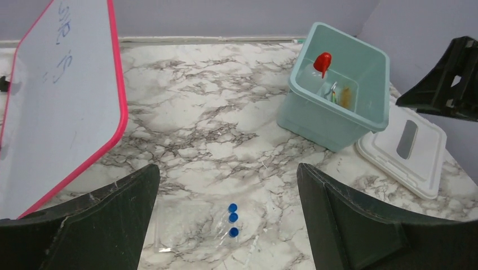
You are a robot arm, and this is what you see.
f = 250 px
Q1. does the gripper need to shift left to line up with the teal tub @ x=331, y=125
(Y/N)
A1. N.

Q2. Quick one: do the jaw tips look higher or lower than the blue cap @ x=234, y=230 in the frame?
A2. In the frame, the jaw tips appear higher than the blue cap @ x=234, y=230.

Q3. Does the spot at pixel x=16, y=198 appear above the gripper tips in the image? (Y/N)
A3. N.

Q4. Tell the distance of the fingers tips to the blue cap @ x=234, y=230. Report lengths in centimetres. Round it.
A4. Distance is 24 cm.

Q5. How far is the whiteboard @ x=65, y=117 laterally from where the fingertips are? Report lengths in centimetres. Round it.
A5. Roughly 20 cm to the left for the whiteboard @ x=65, y=117.

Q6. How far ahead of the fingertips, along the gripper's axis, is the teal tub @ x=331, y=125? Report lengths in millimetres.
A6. About 267 mm along the axis.

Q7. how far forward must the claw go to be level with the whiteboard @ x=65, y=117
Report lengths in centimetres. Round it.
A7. 13 cm in the pointing direction.

